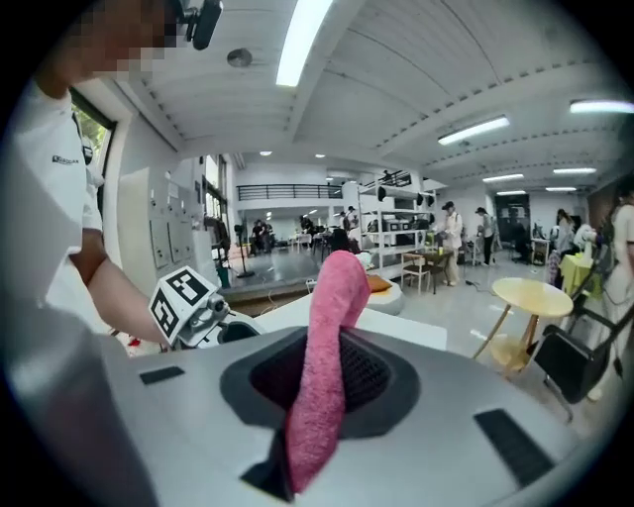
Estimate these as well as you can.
<question>I want the one farther from the camera, the spot at pixel [190, 235] or the spot at pixel [452, 294].</question>
<answer>the spot at pixel [452, 294]</answer>
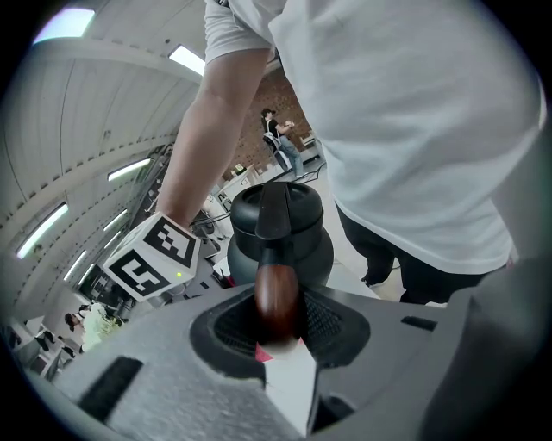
<question>I want the one farther from the camera, the spot at pixel [282, 333] or the spot at pixel [180, 281].</question>
<answer>the spot at pixel [180, 281]</answer>
